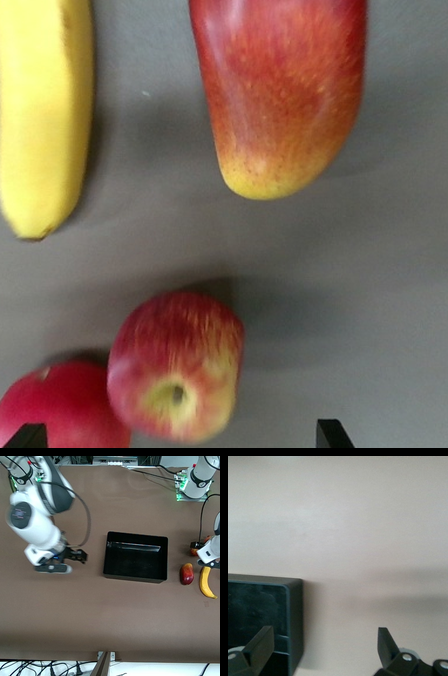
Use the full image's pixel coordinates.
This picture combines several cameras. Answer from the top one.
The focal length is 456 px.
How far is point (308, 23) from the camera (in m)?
0.145
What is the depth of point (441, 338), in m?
0.265
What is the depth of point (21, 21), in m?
0.167
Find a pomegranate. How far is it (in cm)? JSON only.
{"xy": [63, 432], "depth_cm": 23.1}
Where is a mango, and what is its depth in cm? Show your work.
Pixel: (280, 78)
Opposite edges: (204, 86), (363, 86)
Size in pixels = 363 − 204 = 159 px
True size ≈ 5.8 cm
Depth = focal length × true size / size in pixels = 456 × 5.8 / 159 = 16.6 cm
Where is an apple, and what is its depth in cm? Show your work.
Pixel: (176, 366)
Opposite edges: (163, 439), (186, 291)
Size in pixels = √((186 − 163)² + (439 − 291)²) = 150 px
True size ≈ 7.4 cm
Depth = focal length × true size / size in pixels = 456 × 7.4 / 150 = 22.5 cm
